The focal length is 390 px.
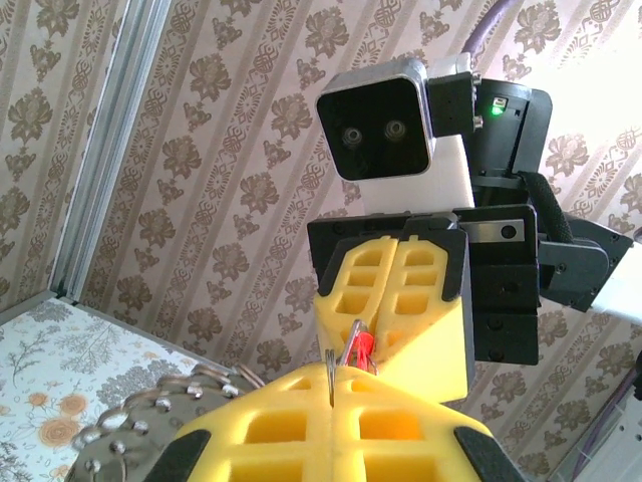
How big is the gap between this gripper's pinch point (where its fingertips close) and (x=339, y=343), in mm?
26

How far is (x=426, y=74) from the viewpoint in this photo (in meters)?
0.156

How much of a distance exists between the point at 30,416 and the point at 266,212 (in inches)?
16.19

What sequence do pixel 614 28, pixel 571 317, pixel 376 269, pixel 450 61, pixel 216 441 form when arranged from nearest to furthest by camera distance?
pixel 216 441 < pixel 376 269 < pixel 450 61 < pixel 614 28 < pixel 571 317

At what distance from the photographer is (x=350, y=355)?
105mm

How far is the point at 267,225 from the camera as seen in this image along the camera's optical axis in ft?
2.202

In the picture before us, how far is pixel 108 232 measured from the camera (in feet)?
2.265

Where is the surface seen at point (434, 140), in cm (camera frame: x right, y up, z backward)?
(4.7, 4.3, -16.7)

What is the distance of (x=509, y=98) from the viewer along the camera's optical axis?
0.713ft

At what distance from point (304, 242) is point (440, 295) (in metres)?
0.555

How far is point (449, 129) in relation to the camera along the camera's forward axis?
160mm

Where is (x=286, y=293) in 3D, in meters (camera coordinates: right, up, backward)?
(-0.068, -0.093, -0.702)

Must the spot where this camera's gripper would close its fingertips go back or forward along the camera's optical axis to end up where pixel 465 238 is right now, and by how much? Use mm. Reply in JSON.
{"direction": "forward", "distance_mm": 51}

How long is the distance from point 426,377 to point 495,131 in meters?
0.162

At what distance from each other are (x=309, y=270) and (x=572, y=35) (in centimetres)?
54.2

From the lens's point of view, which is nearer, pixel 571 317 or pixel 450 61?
pixel 450 61

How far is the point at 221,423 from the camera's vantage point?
66 mm

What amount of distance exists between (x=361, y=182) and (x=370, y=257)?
5.2 cm

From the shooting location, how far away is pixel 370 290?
5.31 inches

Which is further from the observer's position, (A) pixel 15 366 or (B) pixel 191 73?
(B) pixel 191 73

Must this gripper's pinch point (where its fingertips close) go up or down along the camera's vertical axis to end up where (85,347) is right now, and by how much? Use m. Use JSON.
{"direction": "down", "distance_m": 0.124}

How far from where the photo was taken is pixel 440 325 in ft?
0.386

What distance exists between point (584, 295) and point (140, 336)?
63.3cm

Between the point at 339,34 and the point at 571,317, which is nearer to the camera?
the point at 339,34

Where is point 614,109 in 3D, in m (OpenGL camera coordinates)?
(0.446, 0.202, -0.595)

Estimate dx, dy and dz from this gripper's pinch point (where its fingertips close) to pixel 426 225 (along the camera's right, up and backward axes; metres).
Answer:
(0.040, 0.041, -0.064)

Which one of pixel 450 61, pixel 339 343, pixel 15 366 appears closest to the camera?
pixel 339 343
